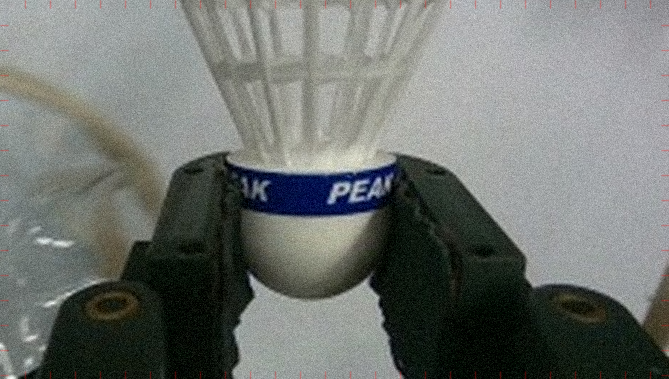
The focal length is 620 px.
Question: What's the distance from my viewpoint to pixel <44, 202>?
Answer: around 29.0 centimeters

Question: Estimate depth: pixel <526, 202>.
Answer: around 33.2 centimeters

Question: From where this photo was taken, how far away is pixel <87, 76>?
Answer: around 30.7 centimeters

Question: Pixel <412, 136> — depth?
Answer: around 32.9 centimeters

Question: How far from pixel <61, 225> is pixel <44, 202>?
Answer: around 1.5 centimeters

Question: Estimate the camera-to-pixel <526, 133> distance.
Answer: around 33.9 centimeters

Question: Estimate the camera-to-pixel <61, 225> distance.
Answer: around 28.9 centimeters

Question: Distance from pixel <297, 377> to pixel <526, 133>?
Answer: around 17.2 centimeters

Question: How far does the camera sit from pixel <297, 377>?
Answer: around 29.5 centimeters

